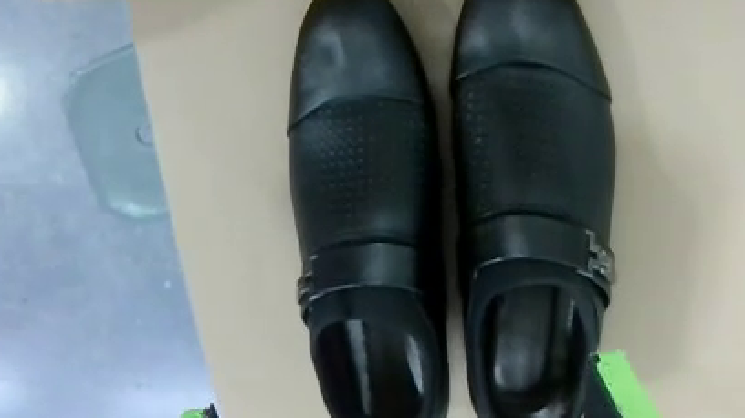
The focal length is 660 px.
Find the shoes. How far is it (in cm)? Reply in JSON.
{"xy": [367, 199], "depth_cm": 33.1}
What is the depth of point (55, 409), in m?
1.839
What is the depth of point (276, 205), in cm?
42.1
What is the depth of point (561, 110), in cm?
31.2
